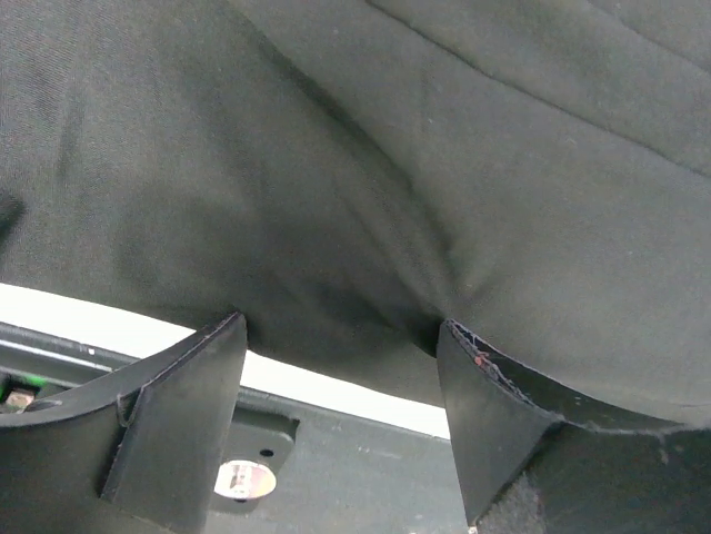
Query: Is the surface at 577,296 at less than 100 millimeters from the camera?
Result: Nope.
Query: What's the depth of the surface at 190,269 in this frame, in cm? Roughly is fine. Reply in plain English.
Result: The surface at 190,269 sits 14 centimeters from the camera.
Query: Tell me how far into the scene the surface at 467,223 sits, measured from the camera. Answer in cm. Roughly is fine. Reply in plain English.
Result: Seen from the camera, the surface at 467,223 lies at a depth of 14 centimeters.
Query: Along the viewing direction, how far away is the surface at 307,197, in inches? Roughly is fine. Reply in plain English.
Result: In camera coordinates, the surface at 307,197 has a depth of 5 inches.
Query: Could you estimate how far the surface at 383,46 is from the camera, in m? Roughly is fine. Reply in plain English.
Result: The camera is separated from the surface at 383,46 by 0.11 meters.
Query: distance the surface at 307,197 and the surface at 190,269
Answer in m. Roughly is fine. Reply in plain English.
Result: The segment joining the surface at 307,197 and the surface at 190,269 has a length of 0.04 meters.
